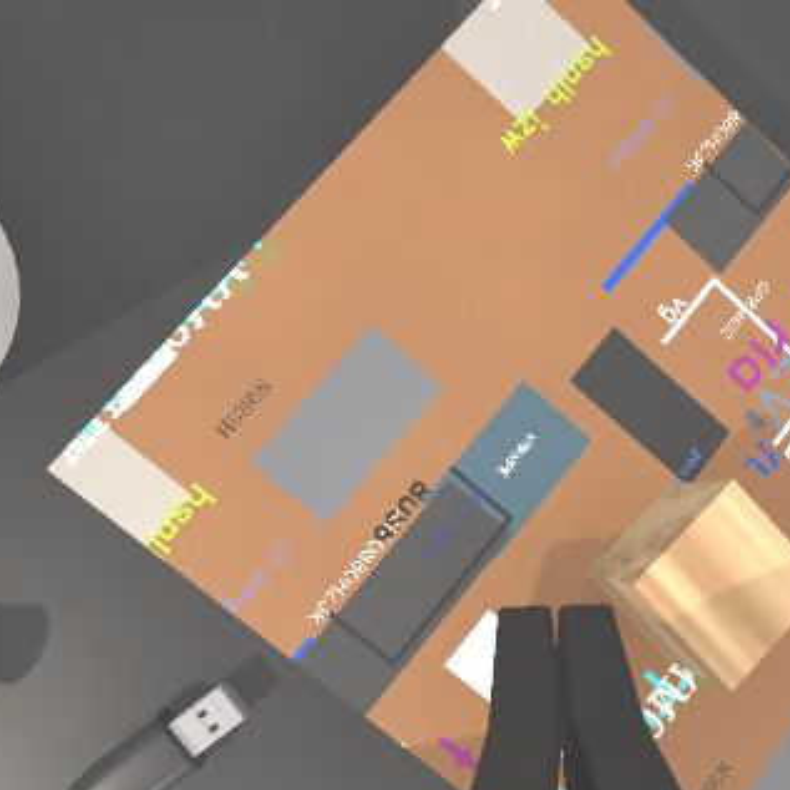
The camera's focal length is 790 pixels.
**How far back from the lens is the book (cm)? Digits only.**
14.4

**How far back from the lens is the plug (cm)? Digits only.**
15.0

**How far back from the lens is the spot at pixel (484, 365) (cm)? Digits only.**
14.0

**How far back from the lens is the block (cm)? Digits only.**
12.2

